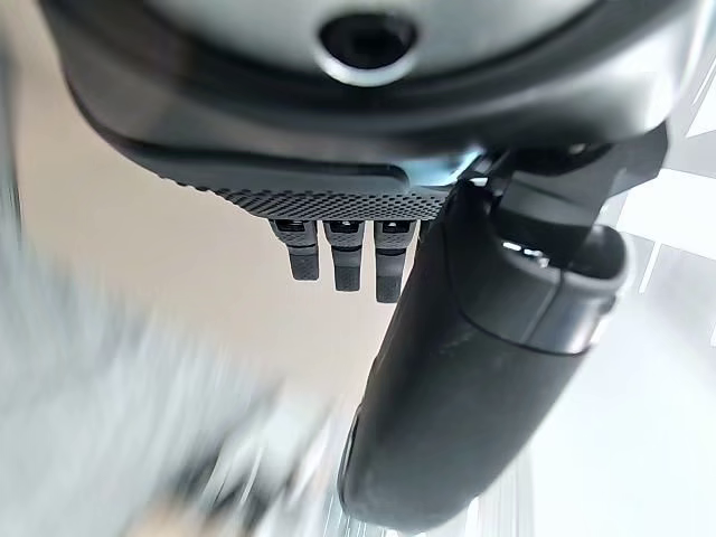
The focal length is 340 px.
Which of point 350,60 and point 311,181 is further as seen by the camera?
point 311,181

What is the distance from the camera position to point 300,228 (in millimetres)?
130

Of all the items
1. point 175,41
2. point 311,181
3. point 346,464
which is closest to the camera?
point 175,41

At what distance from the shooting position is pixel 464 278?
6.2 cm

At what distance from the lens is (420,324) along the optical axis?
0.069 metres

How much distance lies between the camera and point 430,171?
0.213 feet

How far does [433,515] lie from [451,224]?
0.227ft

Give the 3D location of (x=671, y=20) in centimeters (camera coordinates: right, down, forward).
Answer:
(3.5, -3.1, 4.0)

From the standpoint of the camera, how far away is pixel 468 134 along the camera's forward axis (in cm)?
5.5

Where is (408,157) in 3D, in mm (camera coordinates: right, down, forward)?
(6, -22, 61)

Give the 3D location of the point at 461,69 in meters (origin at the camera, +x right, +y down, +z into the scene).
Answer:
(0.013, -0.031, 0.049)

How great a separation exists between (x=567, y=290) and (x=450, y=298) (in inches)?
0.75

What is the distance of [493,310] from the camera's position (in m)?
0.060

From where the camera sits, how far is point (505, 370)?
6.4 cm

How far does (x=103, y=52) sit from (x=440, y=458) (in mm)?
91

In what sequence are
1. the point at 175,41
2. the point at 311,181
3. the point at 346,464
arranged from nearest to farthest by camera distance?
the point at 175,41 → the point at 311,181 → the point at 346,464

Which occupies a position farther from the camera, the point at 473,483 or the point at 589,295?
the point at 473,483

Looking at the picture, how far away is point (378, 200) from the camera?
3.37 inches

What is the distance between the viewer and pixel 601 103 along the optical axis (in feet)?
0.155

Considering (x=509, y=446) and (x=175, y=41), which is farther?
(x=509, y=446)

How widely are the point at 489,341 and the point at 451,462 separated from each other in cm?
3.2
